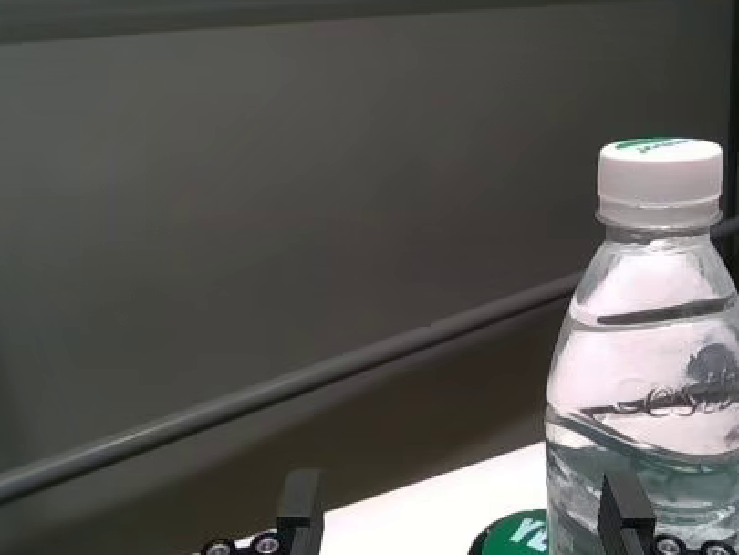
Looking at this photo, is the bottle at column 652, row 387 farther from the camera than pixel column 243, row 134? No
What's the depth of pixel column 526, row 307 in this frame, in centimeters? 82.9 cm
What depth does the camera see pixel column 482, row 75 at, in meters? 0.931 m
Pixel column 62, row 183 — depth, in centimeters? 72.1 cm
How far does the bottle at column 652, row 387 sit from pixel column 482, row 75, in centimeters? 80.7 cm
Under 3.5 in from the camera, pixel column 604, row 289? No
